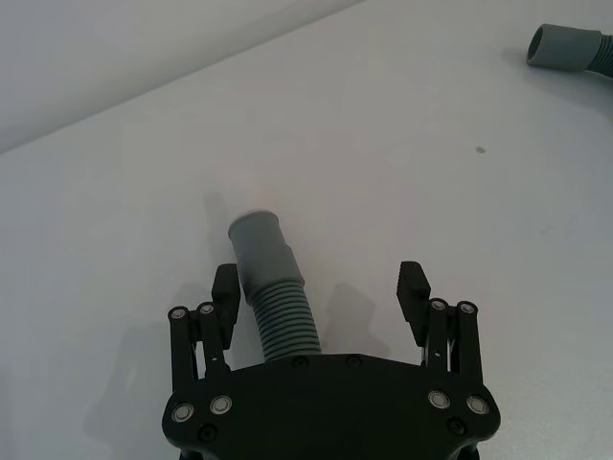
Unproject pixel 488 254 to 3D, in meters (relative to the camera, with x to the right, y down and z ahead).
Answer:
(0.104, 0.013, 0.213)

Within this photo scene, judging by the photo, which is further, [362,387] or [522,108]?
[522,108]

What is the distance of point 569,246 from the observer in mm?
229

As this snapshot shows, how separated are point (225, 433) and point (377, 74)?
0.869ft

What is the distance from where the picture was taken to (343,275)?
18.7cm

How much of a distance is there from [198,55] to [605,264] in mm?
319

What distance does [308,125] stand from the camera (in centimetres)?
24.0

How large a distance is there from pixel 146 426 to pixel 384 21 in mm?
346

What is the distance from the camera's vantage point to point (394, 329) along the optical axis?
177 millimetres

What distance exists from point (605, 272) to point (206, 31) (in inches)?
12.54

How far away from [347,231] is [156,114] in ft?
0.47

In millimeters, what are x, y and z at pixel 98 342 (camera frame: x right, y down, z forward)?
(-97, 52, 175)

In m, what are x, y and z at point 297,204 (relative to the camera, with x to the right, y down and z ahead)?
(-0.004, -0.015, 0.205)

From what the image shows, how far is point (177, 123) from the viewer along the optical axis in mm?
238

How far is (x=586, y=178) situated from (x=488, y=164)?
8.0cm

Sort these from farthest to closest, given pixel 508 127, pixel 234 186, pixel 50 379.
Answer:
1. pixel 508 127
2. pixel 234 186
3. pixel 50 379

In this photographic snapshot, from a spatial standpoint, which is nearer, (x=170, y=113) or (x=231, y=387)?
(x=231, y=387)

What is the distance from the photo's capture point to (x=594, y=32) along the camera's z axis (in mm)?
307

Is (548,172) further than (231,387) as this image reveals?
Yes

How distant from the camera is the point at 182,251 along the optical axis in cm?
20.2

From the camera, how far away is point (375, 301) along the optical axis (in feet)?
0.60

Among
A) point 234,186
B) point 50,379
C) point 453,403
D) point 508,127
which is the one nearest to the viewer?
point 453,403

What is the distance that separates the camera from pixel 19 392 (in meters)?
0.16
